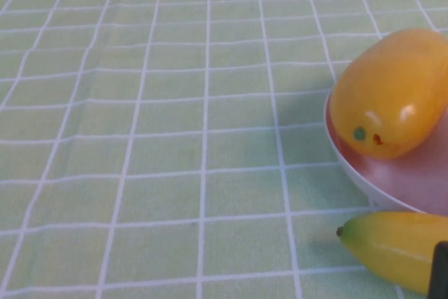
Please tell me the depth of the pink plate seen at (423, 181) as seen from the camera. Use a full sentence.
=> The pink plate seen at (423, 181) sits 29.9 cm from the camera.
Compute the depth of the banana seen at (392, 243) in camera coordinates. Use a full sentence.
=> From the lens, the banana seen at (392, 243) is about 23.3 cm away.
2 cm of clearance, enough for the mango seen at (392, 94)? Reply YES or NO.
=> NO.
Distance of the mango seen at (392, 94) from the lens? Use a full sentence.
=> Relative to the camera, the mango seen at (392, 94) sits at a depth of 26.8 cm.
